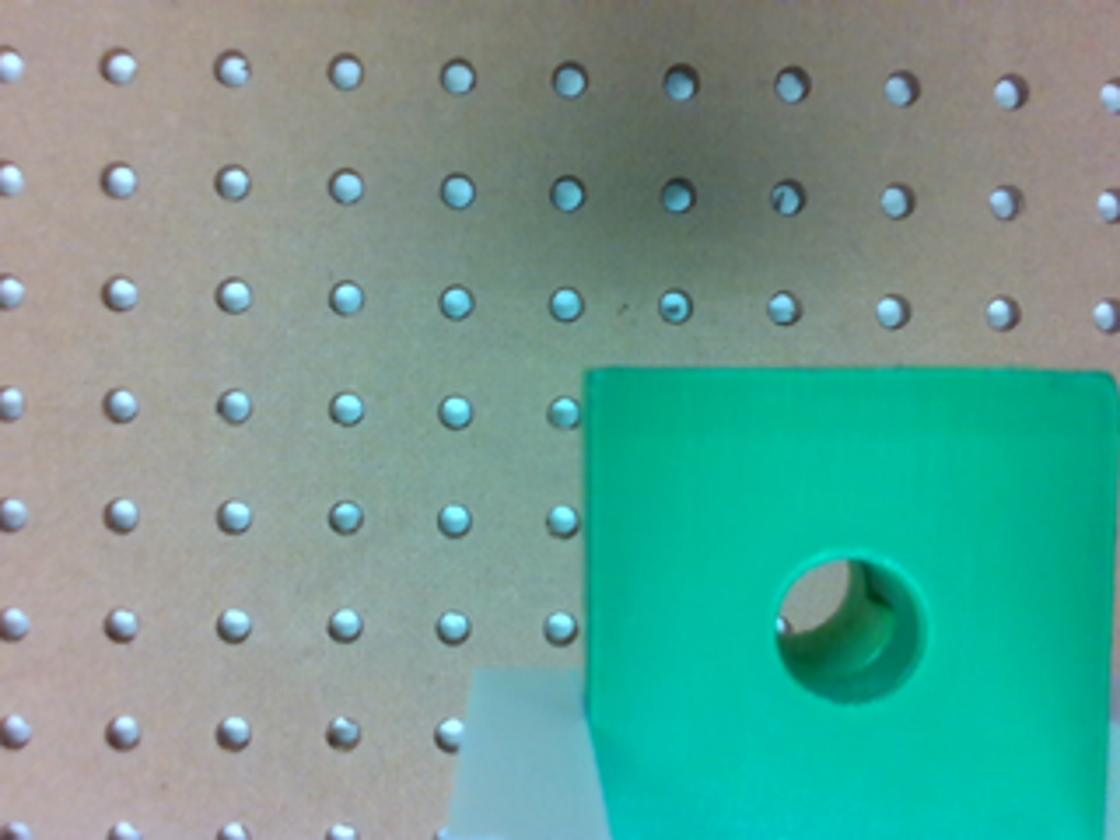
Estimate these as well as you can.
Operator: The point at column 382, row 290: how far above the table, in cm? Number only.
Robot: 0.0
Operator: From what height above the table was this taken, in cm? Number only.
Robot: 24.9
